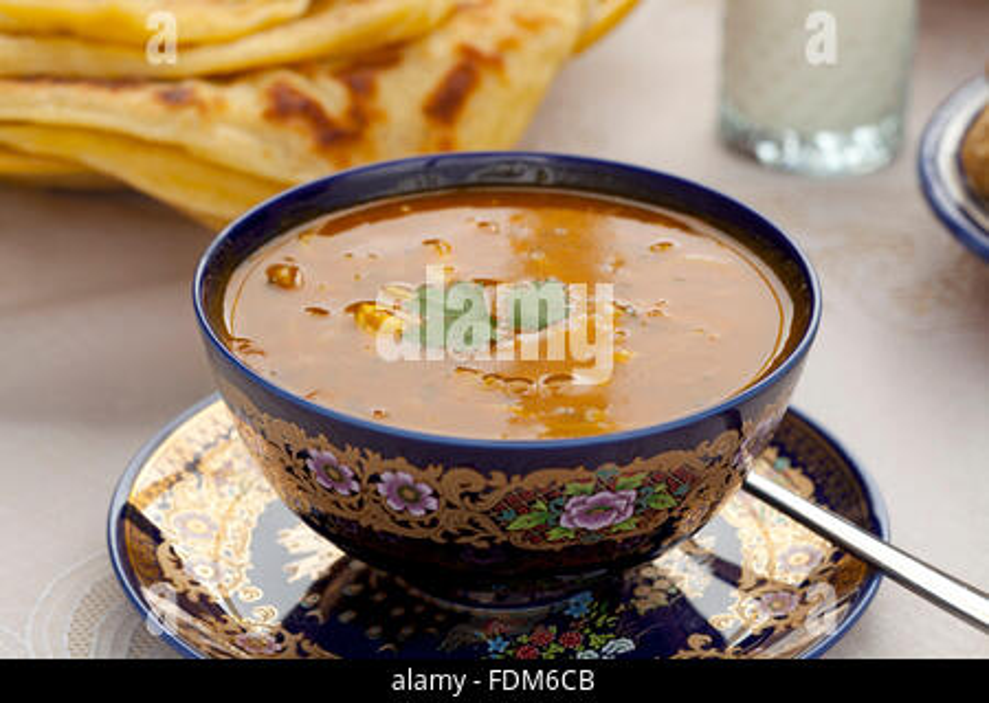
How wide should I open the fingers to get around the blue ceramic bowl at 502,482?
[A] 4.0 in
[B] 8.0 in
A
Please report the distance between the lens and the decorative saucer plate at 368,614.
[A] 8.2 in
[B] 16.6 in
B
wondering how long the decorative saucer plate at 368,614 is
[A] 12.2 in
[B] 6.0 in
B
What's the range from the camera to the bowl rim at 491,161?
[A] 18.4 in
[B] 59.6 in
[C] 33.1 in
A
